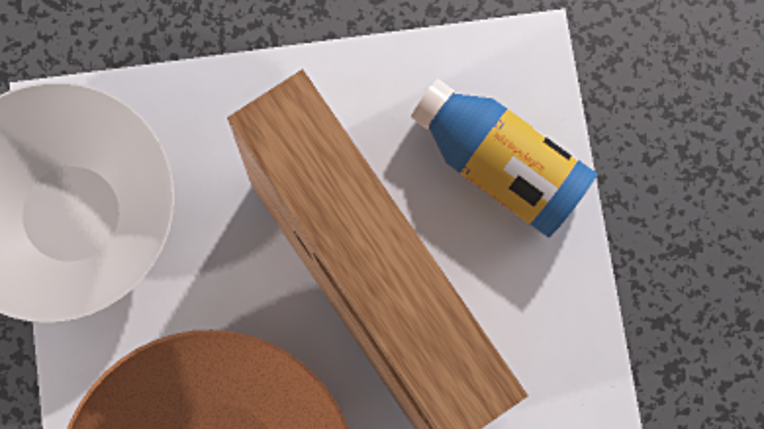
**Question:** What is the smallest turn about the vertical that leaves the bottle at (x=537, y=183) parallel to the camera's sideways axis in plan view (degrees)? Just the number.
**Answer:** 37

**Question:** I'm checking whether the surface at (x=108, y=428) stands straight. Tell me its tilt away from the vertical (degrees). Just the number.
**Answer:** 53

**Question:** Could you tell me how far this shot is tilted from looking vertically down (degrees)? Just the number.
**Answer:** 10

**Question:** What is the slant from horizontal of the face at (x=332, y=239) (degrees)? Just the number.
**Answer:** 0

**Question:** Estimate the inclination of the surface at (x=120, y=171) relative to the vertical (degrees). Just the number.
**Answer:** 50

